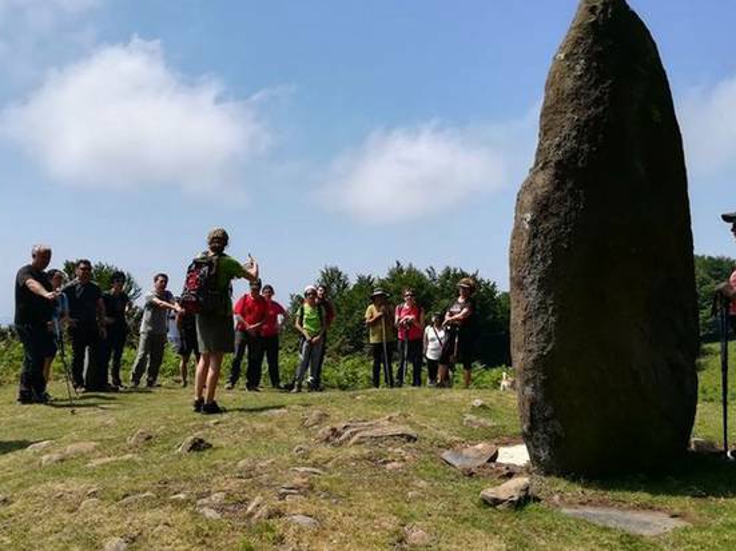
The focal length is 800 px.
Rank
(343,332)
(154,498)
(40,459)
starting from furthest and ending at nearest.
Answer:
(343,332)
(40,459)
(154,498)

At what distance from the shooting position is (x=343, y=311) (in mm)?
44986

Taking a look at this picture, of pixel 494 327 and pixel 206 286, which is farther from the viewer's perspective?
pixel 494 327

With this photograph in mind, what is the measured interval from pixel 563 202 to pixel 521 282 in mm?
760

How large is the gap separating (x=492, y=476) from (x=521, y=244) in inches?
78.8

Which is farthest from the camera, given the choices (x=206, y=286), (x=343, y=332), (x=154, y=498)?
(x=343, y=332)

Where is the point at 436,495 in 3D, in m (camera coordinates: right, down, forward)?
(0.53, 1.72, 6.28)

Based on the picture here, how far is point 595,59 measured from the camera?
6879 millimetres

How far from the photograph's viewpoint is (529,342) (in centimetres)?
680

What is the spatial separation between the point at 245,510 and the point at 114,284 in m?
9.46

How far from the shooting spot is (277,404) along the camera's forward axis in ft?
35.5

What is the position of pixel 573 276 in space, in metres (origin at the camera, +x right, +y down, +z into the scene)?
(1.67, 0.01, 6.59)

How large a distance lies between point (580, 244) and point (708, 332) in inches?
2290

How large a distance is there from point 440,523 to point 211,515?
5.36 ft

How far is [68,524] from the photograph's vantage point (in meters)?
5.76

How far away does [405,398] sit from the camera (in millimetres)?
10652

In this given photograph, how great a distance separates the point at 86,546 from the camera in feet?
17.5

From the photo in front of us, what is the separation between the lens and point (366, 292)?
4867cm

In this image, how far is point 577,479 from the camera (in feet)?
22.0

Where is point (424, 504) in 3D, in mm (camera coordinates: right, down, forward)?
(418, 1720, 6014)

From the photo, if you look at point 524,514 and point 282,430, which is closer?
point 524,514

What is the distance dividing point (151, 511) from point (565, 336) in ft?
11.6

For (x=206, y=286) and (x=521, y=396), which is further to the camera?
(x=206, y=286)
